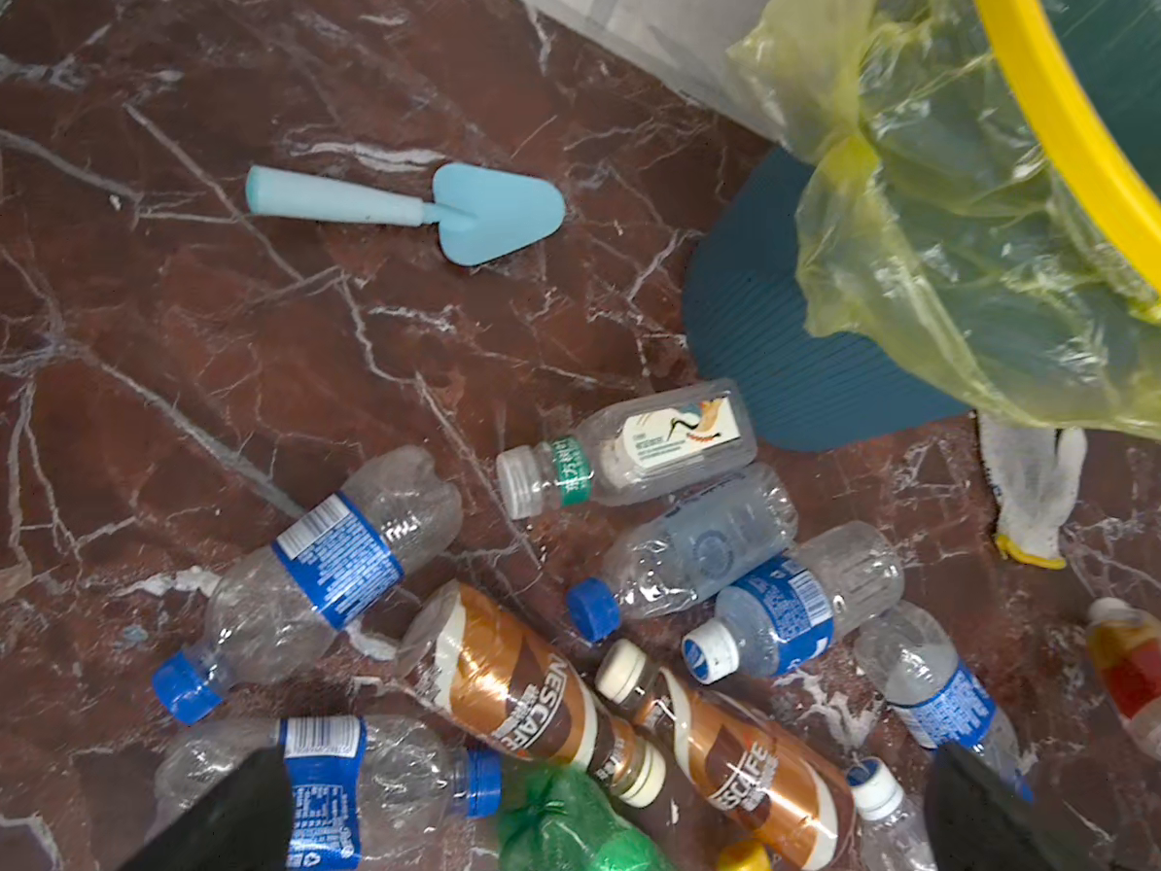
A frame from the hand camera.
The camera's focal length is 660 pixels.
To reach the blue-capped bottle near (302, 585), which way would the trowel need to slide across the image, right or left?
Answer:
left
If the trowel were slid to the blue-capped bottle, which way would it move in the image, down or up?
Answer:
down
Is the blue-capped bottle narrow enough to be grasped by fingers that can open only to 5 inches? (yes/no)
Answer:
yes
